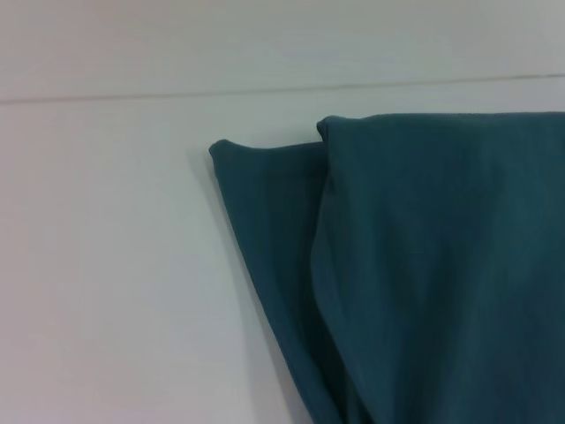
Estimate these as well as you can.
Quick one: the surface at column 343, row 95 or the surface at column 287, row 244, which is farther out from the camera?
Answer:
the surface at column 343, row 95
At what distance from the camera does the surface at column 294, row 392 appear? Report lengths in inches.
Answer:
around 9.0 in
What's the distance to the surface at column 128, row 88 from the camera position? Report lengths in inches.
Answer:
around 13.1 in
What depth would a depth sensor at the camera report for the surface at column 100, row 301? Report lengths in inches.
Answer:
around 9.4 in
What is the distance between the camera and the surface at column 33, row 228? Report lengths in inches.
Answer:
around 10.2 in
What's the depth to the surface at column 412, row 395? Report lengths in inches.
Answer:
around 9.3 in
